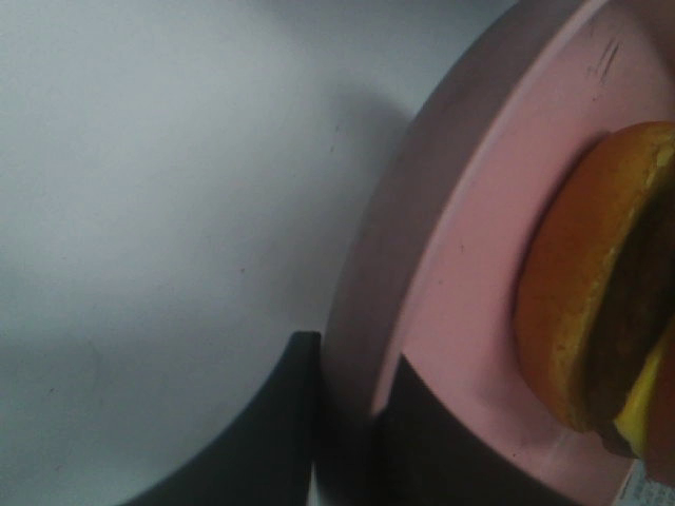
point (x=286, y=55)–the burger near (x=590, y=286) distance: 15 centimeters
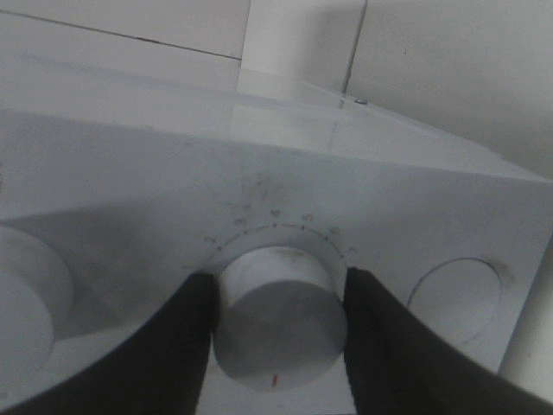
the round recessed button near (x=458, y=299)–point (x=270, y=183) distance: 8 centimeters
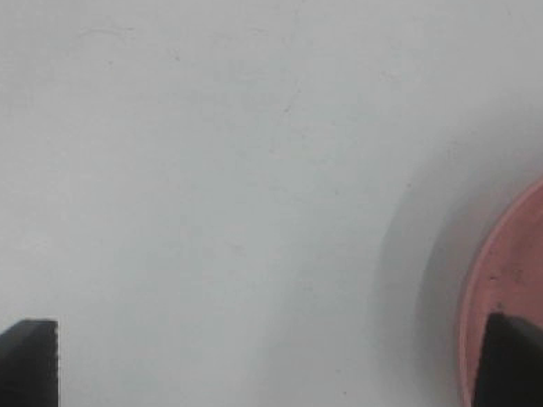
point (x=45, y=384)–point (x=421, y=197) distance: 25 centimeters
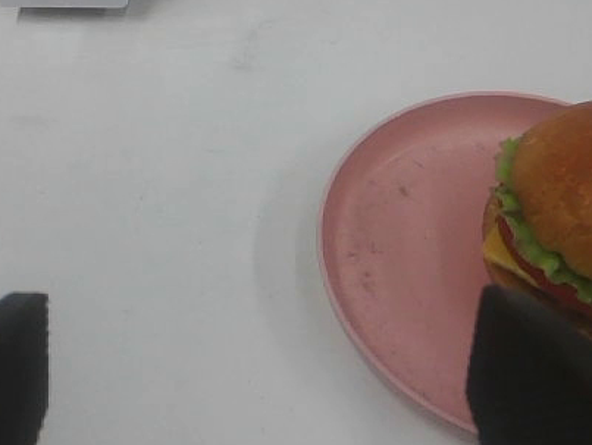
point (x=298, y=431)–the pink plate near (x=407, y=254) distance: 11 centimeters
